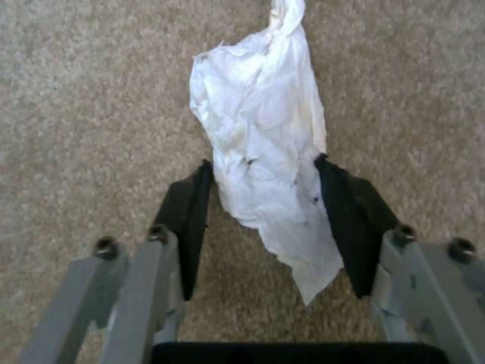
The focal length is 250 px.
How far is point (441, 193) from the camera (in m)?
0.115
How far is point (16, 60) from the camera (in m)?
0.157
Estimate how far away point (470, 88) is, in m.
0.127
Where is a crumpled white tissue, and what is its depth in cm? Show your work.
Position in the image: (263, 146)
Endpoints: (212, 166), (326, 145)
Apparent size = sqrt((326 - 212)**2 + (166 - 145)**2) = 116 px
True size ~ 5.7 cm
Distance = focal length * true size / apparent size = 250 * 5.7 / 116 = 12.3 cm
